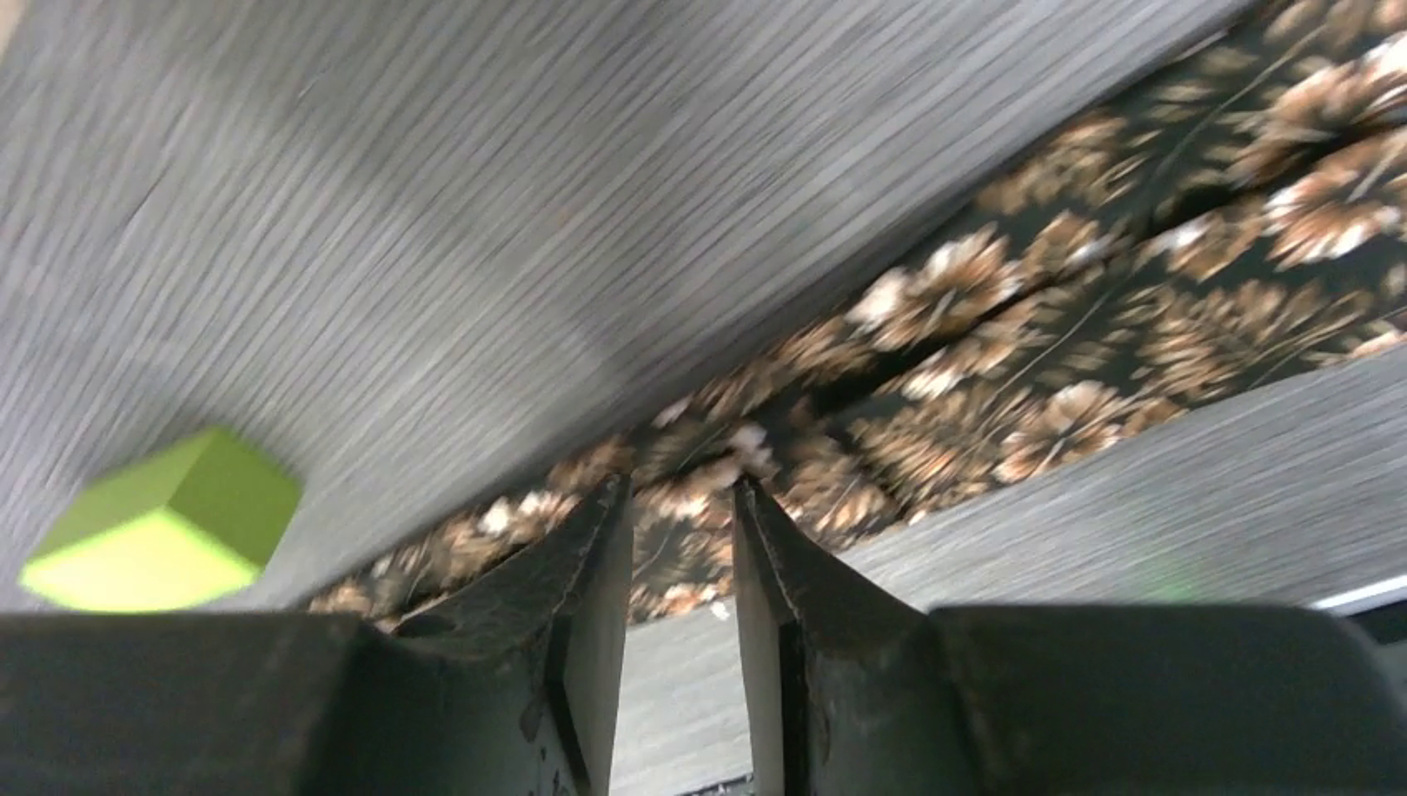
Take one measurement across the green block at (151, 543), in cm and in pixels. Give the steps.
Real size ≈ 5.9 cm
Endpoints: (43, 598), (292, 473)
Size in the image = √((292 − 43)² + (598 − 473)²) = 279 px
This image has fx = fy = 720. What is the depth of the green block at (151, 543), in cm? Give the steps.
Depth = focal length × real size / size in the image = 720 × 5.9 / 279 = 15.2 cm
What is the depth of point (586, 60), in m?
0.103
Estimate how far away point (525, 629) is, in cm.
7.3
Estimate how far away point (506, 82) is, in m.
0.105
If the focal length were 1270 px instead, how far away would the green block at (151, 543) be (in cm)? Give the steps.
Depth = focal length × real size / size in the image = 1270 × 5.9 / 279 = 26.9 cm
